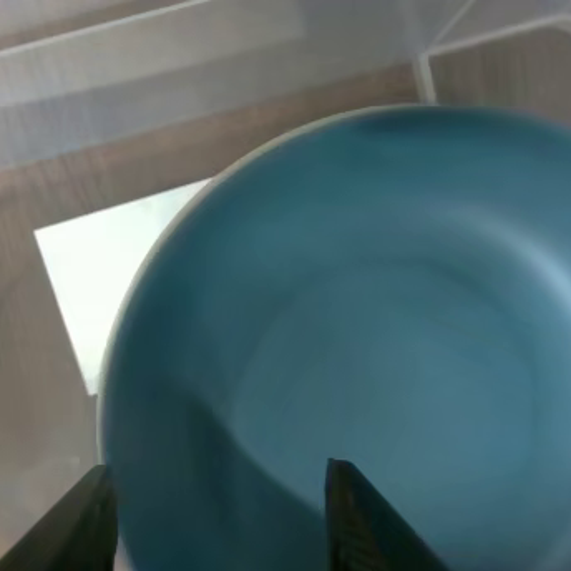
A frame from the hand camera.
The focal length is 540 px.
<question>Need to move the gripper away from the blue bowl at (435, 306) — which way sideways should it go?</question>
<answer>Left.</answer>
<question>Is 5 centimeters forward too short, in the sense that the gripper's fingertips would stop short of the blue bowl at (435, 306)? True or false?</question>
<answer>True.</answer>
